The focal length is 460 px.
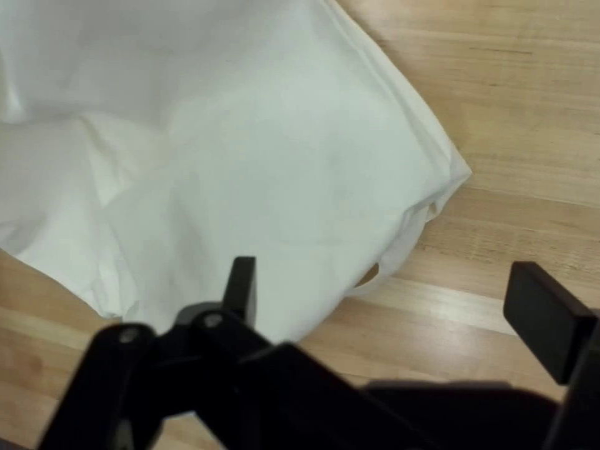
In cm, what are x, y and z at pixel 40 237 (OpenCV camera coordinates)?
(-24.6, 1.2, 43.7)

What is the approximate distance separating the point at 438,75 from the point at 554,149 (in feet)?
0.285

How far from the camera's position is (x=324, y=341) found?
1.266 feet

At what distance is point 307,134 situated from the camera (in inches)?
10.94

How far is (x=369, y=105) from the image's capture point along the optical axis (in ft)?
0.837

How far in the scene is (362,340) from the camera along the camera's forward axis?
374 mm

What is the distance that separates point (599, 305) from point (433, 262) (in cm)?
11.1

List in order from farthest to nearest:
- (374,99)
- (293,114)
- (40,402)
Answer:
(40,402), (293,114), (374,99)

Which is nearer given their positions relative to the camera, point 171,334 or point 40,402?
point 171,334

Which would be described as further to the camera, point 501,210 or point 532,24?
point 501,210

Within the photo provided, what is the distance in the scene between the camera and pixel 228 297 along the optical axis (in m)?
0.127

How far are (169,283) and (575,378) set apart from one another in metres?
0.238

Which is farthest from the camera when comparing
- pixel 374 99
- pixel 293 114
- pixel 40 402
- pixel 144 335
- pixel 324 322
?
pixel 40 402

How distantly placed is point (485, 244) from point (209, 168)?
0.196 metres

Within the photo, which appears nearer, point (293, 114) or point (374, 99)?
point (374, 99)

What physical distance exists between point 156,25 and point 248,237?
0.139 meters

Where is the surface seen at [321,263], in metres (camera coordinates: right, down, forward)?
(0.012, 0.022, 0.263)

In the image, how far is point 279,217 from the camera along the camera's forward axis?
0.274 meters

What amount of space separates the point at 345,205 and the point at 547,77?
0.150 m

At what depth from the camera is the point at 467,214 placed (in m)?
0.319

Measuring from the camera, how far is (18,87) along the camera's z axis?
307 millimetres

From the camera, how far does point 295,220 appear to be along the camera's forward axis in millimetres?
271

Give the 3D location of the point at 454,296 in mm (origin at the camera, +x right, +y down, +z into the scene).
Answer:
(114, 53, 340)
